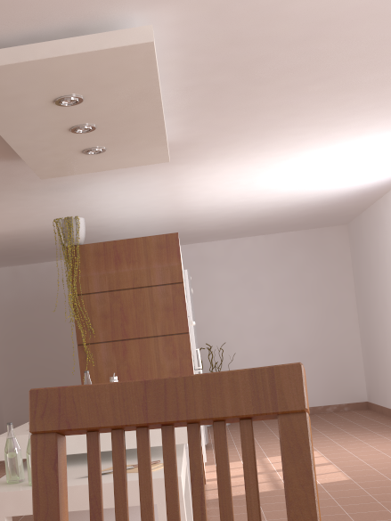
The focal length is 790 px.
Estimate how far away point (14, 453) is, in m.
3.005
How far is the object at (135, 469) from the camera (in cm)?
304.7
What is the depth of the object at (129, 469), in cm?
302.6
